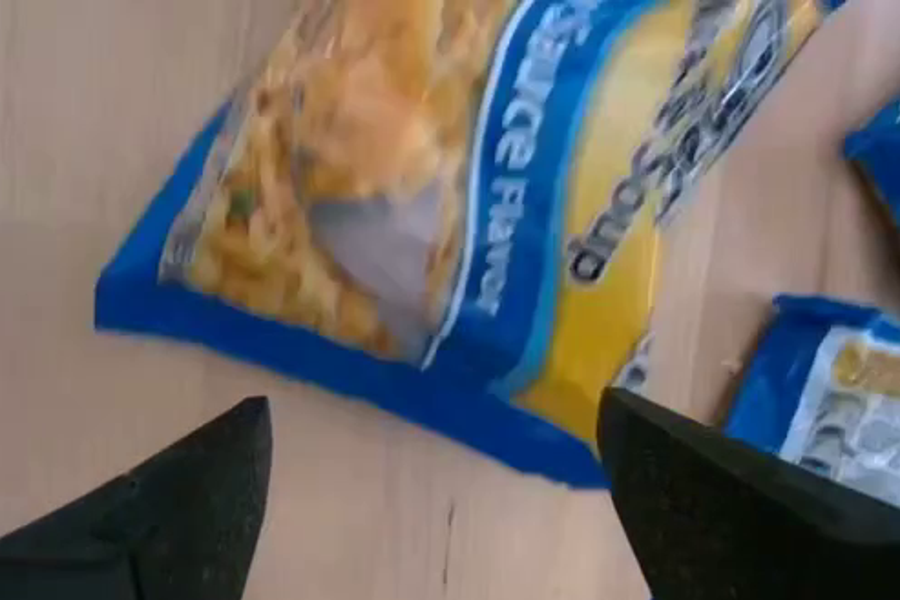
Q1. Should the gripper translate right or left in the image frame to decrease separation from the blue packet at 846,409?
A1. right

Q2. Would 2.5 centimeters of travel straight ahead put the fingertips short of the blue packet at 846,409? True or false?
A2. true

